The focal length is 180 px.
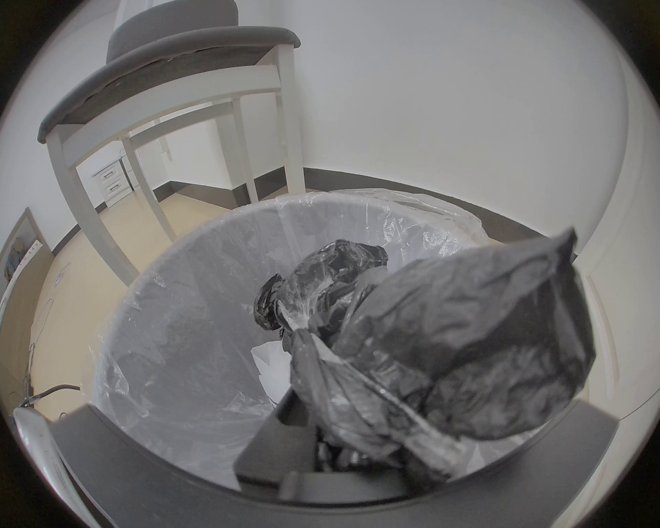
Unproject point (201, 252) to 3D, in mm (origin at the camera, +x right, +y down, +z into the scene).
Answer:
(-92, -9, 110)

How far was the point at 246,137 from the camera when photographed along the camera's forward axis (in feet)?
1.71

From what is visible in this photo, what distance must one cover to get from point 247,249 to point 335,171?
0.63 m

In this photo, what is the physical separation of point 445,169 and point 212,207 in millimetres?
910

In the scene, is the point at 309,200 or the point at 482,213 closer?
the point at 309,200

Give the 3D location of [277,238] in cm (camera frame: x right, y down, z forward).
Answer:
(-4.2, -2.0, 13.7)

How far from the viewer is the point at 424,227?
0.361 feet

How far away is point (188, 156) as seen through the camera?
58.5cm

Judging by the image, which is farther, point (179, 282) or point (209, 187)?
point (209, 187)

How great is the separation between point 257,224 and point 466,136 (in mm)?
598

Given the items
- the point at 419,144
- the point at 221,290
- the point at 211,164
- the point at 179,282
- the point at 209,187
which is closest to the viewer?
the point at 179,282

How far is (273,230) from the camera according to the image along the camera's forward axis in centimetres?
13.4

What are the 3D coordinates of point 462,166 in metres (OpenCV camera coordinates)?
(0.398, -0.295, 0.418)

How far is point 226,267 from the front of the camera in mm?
124

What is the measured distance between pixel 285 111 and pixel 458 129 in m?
0.48

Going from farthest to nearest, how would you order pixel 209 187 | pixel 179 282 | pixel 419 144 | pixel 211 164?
pixel 209 187 > pixel 211 164 > pixel 419 144 > pixel 179 282

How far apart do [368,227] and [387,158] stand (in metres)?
0.54

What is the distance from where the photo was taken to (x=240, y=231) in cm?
12.4

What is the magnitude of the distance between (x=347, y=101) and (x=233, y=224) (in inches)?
24.13

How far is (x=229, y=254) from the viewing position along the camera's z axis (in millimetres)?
123

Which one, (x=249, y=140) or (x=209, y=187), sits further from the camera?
(x=209, y=187)

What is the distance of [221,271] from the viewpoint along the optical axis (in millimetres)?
122

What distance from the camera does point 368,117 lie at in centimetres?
46.0
